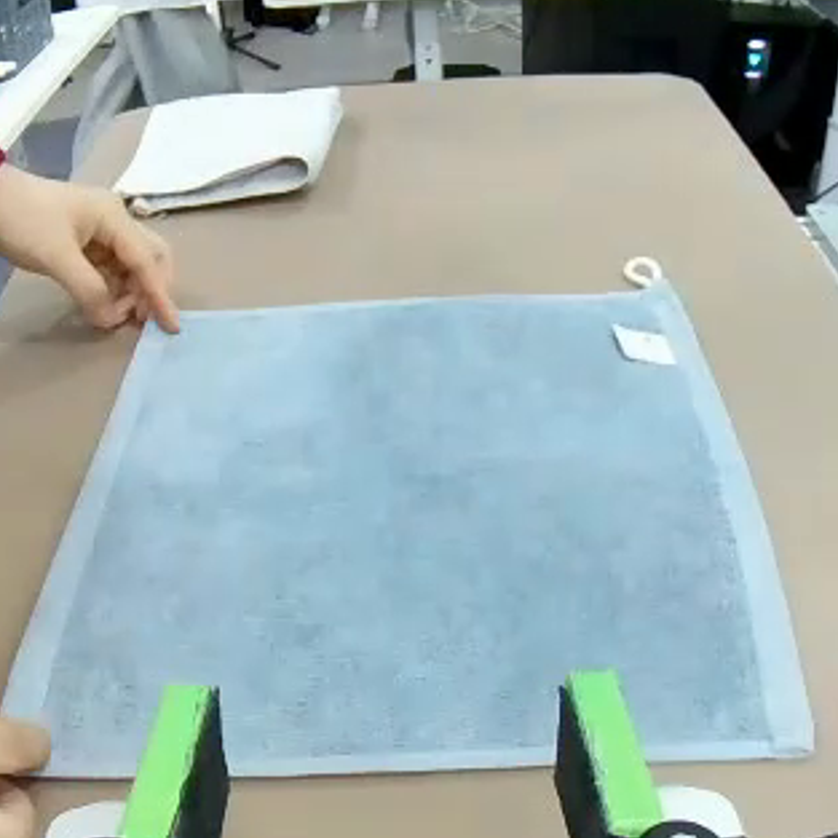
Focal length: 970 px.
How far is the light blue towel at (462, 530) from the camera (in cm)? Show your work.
Physical span ≈ 35.2 cm
Opposite edges: (59, 546), (762, 519)
Span in the image = √((762 − 59)² + (546 − 519)²) = 704 px
Distance = focal length × physical span ÷ span in the image = 970 × 35.2 ÷ 704 = 48.5 cm
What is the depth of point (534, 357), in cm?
56.2
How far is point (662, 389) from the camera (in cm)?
53.4
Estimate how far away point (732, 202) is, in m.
0.699
